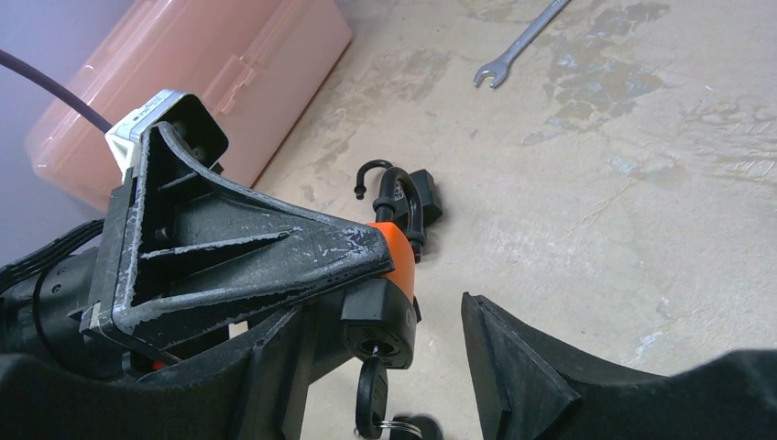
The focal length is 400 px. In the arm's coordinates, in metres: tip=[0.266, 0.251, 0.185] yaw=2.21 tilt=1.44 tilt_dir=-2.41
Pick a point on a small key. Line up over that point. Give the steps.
Small key: pixel (373, 378)
Spot straight below the gripper: (390, 295)
Offset right in the picture ≈ -0.001 m
Offset up in the picture ≈ -0.030 m
Picture right, in the arm's axes = (cos(yaw), sin(yaw)) = (cos(2.21), sin(2.21)) = (-0.597, 0.803)
Picture up, in the arm's axes = (-sin(yaw), cos(yaw)) = (-0.803, -0.597)
Move = offset right × picture right + offset up × picture up = -0.001 × (-0.597, 0.803) + (-0.030) × (-0.803, -0.597) = (0.025, 0.017) m
Target = tip + move = (0.266, 0.251) + (0.025, 0.017) = (0.291, 0.268) m
Distance to move = √(0.025² + 0.017²) = 0.030 m
Lined up to begin with (within 0.02 m)? 0.030 ≥ 0.02, so no
